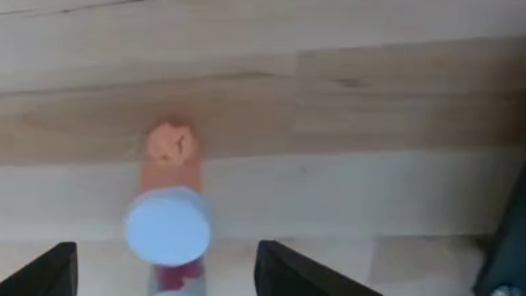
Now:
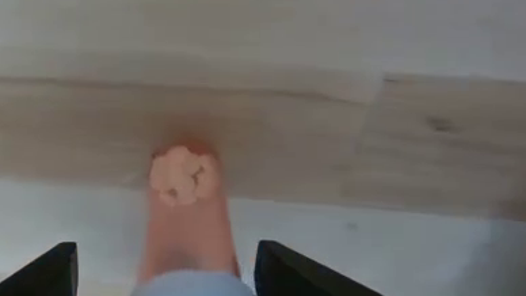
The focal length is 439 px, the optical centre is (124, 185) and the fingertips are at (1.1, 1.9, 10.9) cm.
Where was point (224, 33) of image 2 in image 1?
[180, 40]
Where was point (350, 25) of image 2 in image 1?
[264, 22]
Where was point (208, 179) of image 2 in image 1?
[188, 144]
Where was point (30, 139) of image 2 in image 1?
[61, 133]
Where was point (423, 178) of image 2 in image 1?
[348, 125]
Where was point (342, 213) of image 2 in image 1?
[294, 161]
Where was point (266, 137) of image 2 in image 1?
[226, 109]
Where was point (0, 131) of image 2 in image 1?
[40, 130]
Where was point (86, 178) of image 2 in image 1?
[103, 157]
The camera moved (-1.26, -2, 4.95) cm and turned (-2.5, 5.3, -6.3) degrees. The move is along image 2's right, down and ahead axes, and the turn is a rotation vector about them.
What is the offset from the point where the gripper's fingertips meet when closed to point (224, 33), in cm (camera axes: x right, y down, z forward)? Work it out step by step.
Match in image 1: (180, 40)
Lens distortion: small
With the camera's turn undone = (180, 40) rotated by (2.5, -5.3, 6.3) degrees = (156, 25)
Shift in x = 156 - 224 = -68 px
Pixels from centre = 156 - 124 = 32 px
Depth = (focal length * move right - pixels from centre * move ahead) / shift = (439 * (-1.26) - 32 * 4.95) / (-68) = (-553.14 - 158.4) / (-68) = -711.54 / (-68) = 10.5 cm
Right of the camera = (x - centre x) * depth / focal length = (224 - 124) * 10.5 / 439 = 2.4 cm
Down from the camera = (y - centre y) * depth / focal length = (33 - 185) * 10.5 / 439 = -3.6 cm
Offset = (right, down, depth) - fingertips = (2.4, -3.6, 10.5) - (1.1, 1.9, 10.9) = (1.3, -5.5, -0.4) cm
Would closing now pinch that exact spot? no
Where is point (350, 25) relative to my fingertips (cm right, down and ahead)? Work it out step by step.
Match in image 1: (264, 22)
Lens distortion: small
With the camera's turn undone = (264, 22) rotated by (2.5, -5.3, 6.3) degrees = (240, 19)
Shift in x = 240 - 350 = -110 px
Pixels from centre = 240 - 124 = 116 px
Depth = (focal length * move right - pixels from centre * move ahead) / shift = (439 * (-1.26) - 116 * 4.95) / (-110) = (-553.14 - 574.2) / (-110) = -1127.34 / (-110) = 10.2 cm
Right of the camera = (x - centre x) * depth / focal length = (350 - 124) * 10.2 / 439 = 5.3 cm
Down from the camera = (y - centre y) * depth / focal length = (25 - 185) * 10.2 / 439 = -3.7 cm
Offset = (right, down, depth) - fingertips = (5.3, -3.7, 10.2) - (1.1, 1.9, 10.9) = (4.2, -5.6, -0.7) cm
Would closing now pinch that exact spot? no
